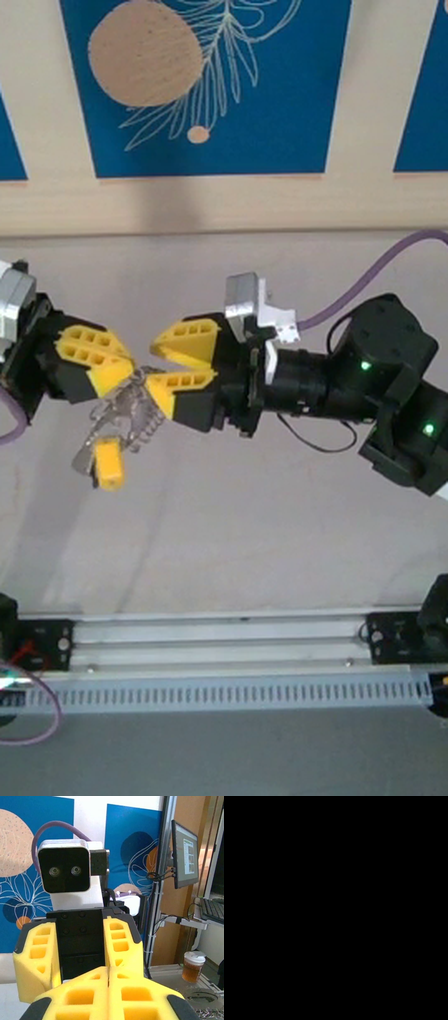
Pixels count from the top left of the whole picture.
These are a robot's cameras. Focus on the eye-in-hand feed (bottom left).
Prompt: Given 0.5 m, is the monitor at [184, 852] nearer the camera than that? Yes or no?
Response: no

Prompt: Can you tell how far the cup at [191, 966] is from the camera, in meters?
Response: 0.86 m

